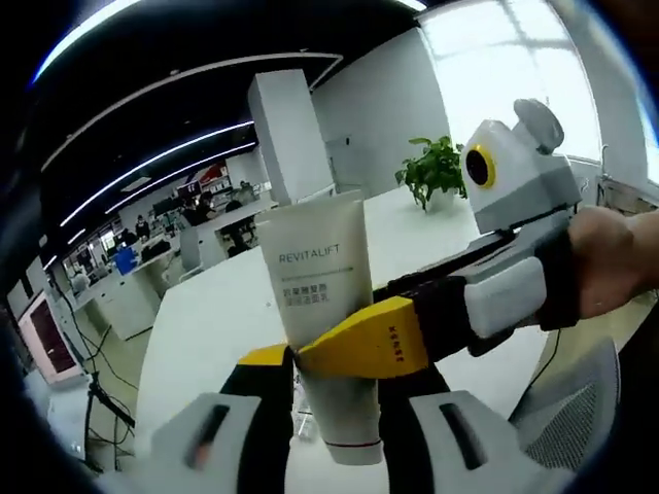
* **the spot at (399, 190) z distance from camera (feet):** 4.7
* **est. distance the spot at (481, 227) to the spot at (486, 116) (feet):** 7.9
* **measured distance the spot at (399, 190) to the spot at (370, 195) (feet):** 7.0
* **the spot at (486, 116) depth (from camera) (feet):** 5.0
